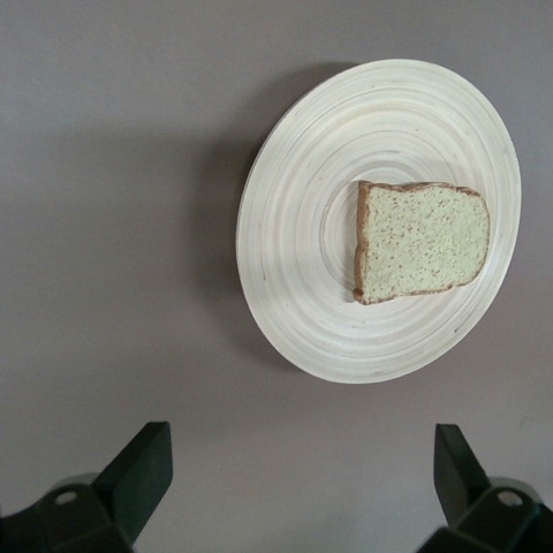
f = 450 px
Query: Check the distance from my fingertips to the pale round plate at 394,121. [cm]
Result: 32.2
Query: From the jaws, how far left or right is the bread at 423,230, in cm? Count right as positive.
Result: 10.1
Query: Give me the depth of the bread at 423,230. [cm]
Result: 44.0
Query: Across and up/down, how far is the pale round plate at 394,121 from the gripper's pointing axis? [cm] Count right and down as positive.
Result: 6.7, -18.5
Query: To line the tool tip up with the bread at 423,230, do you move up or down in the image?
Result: up
